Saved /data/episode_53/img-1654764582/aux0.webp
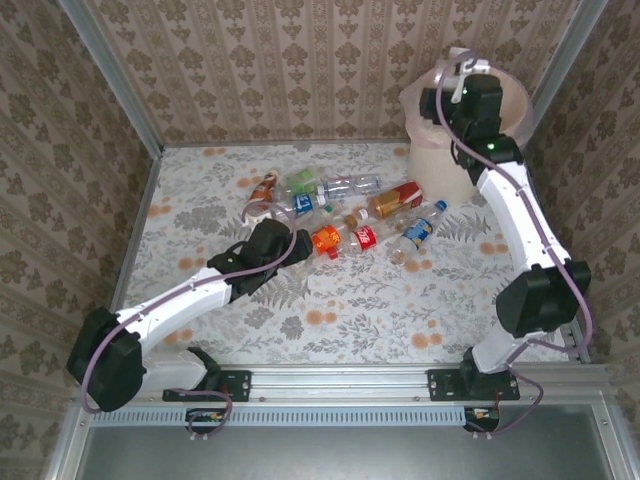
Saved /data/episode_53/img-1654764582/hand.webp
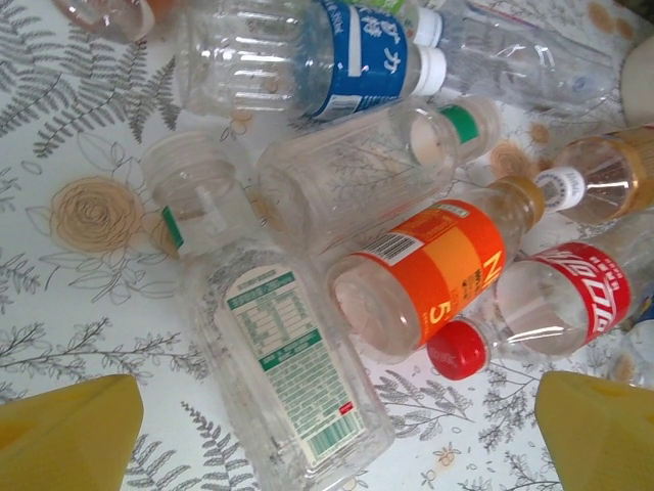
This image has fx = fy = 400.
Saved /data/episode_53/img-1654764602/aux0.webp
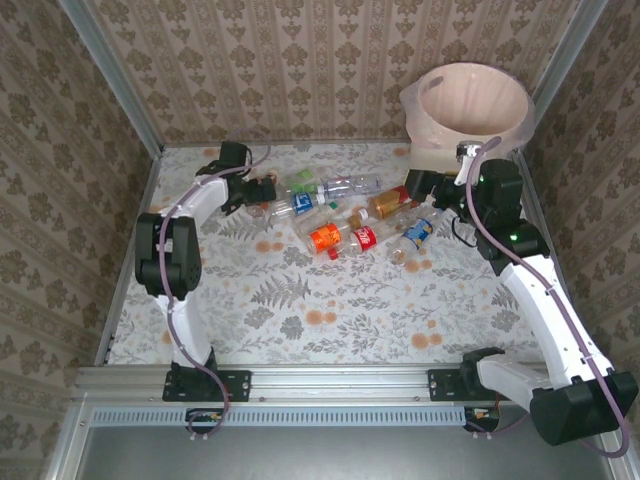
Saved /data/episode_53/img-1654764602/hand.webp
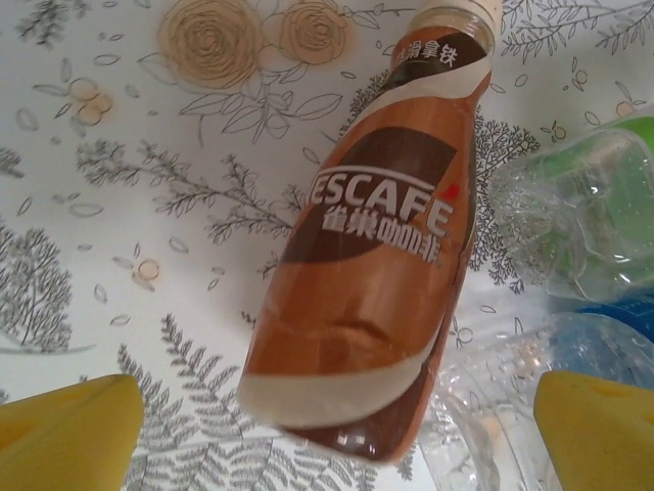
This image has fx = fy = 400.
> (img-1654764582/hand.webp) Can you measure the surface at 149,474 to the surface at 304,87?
about 7.9 in
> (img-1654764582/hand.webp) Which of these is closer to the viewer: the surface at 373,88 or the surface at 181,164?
the surface at 181,164
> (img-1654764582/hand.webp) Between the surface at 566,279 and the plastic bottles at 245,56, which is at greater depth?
the surface at 566,279
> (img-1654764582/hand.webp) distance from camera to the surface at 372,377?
about 9.0 in
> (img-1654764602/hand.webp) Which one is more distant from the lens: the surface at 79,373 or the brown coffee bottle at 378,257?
the surface at 79,373
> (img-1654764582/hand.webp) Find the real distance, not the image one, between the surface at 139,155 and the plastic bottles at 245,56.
about 3.1 in
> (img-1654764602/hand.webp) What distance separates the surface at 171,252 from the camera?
about 6.0 in
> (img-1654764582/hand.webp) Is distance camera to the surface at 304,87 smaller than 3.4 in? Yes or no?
no
